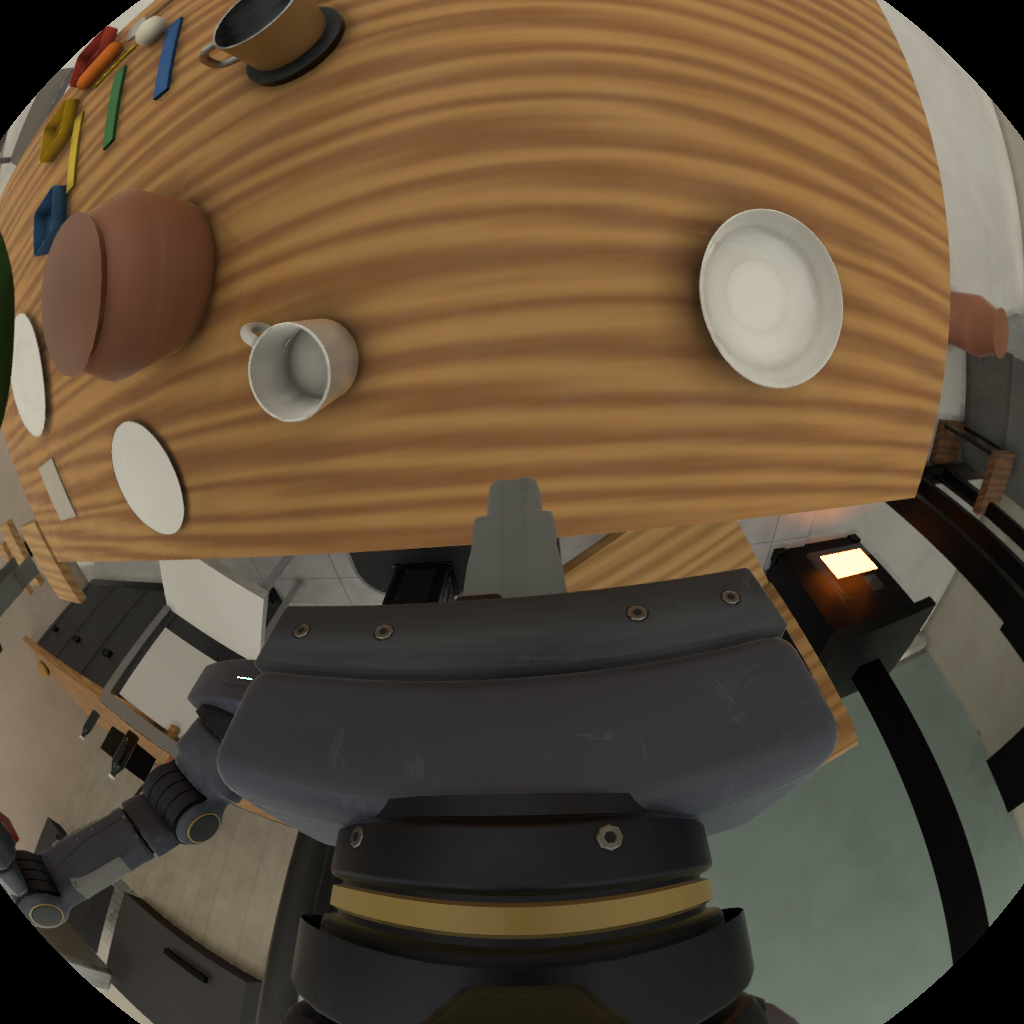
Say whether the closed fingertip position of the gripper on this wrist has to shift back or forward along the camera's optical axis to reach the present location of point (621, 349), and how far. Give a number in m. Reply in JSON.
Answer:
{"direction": "forward", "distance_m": 0.158}

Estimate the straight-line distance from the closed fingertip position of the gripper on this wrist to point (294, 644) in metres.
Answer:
0.11

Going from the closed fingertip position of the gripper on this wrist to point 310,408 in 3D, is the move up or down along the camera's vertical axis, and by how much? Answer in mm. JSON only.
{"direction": "up", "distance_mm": 93}

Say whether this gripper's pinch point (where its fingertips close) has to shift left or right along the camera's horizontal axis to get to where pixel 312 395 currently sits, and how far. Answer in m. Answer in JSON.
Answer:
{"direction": "left", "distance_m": 0.207}

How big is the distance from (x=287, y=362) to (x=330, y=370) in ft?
0.34

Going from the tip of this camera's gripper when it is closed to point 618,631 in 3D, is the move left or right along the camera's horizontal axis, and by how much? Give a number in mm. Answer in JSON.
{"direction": "right", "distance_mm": 18}

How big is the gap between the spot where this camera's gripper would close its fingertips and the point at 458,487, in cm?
24.6

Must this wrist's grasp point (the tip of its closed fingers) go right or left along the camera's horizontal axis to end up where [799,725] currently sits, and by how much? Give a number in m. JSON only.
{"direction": "right", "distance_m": 0.043}

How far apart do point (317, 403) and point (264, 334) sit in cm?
9.3

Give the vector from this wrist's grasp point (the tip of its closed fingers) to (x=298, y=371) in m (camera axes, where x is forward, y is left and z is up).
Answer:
(0.167, 0.220, 0.139)

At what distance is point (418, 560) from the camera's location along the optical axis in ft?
3.53

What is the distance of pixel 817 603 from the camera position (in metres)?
1.04

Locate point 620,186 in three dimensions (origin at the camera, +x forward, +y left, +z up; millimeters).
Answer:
(241, -96, 287)

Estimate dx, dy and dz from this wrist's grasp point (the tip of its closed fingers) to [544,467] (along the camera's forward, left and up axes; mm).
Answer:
(223, -32, 40)

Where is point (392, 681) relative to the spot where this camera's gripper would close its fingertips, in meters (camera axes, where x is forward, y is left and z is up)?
(-0.102, 0.023, -0.036)

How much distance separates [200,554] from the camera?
47.6cm

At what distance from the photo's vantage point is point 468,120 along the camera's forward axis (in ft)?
0.69

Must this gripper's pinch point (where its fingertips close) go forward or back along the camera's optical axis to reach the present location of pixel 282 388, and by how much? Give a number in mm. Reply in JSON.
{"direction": "forward", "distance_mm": 154}

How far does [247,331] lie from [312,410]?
0.10 m

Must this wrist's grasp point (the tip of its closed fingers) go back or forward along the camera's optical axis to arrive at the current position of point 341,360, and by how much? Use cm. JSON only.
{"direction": "forward", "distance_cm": 12.7}
